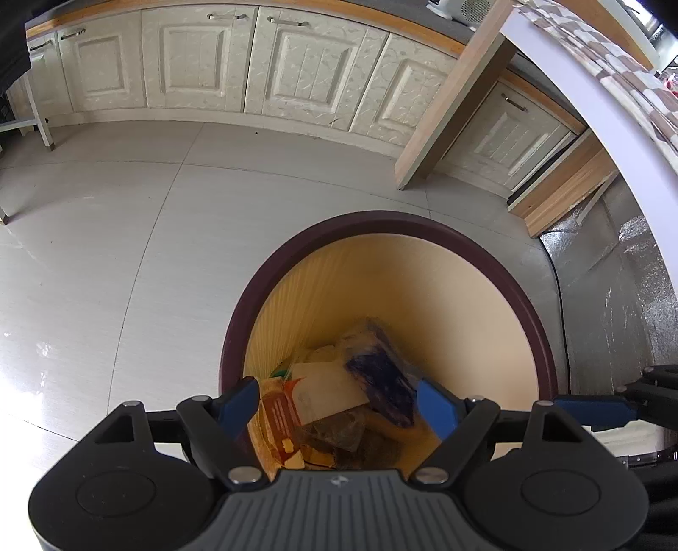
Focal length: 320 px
From where the picture was taken, the round bin at 546,360 is about 219 mm away.
From where the picture was taken, the surface at 174,381 is about 588 mm away.
From where the picture was taken, the pale tiled floor at 106,254 is about 631 mm away.
From where the picture was taken, the trash at 340,399 is about 355 mm away.
From where the picture was taken, the surface at 318,62 is about 682 mm away.
From where the picture was taken, the surface at 307,465 is about 341 mm away.
Comparing the surface at 203,294 and the surface at 261,162, the more distant object is the surface at 261,162.
